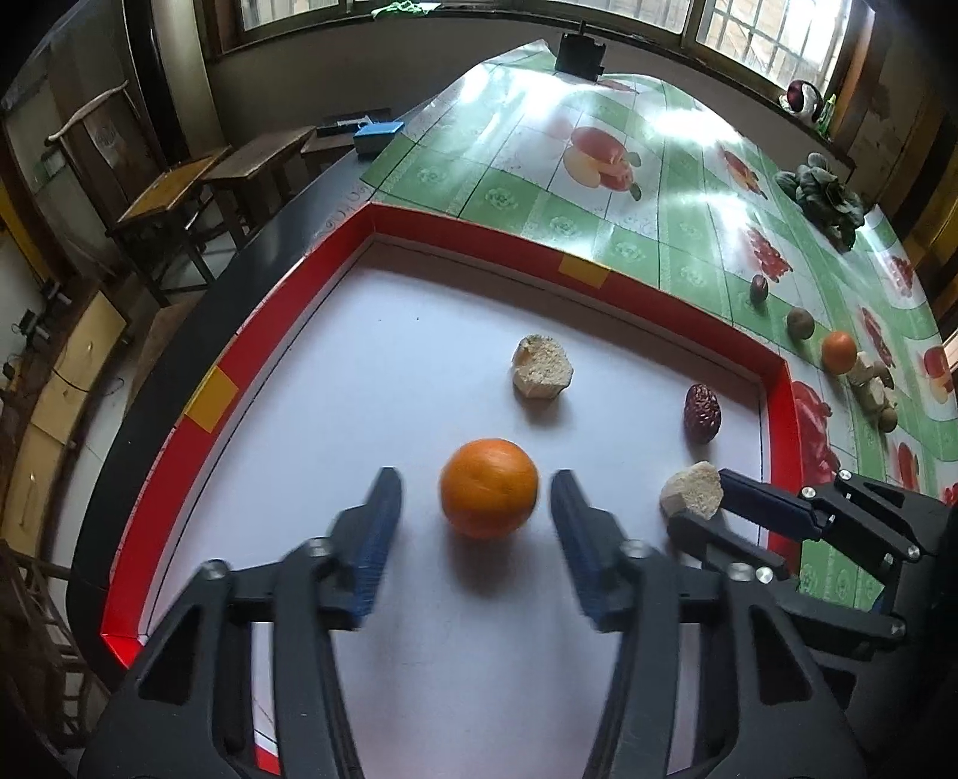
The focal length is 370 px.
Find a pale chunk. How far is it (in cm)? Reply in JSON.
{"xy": [542, 375], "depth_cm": 15.2}
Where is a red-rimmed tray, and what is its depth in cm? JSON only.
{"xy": [455, 237], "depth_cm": 19.1}
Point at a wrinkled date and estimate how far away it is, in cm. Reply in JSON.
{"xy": [702, 414], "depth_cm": 15.0}
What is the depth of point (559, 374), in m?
0.153
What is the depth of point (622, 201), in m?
0.259
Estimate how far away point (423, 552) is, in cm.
12.7
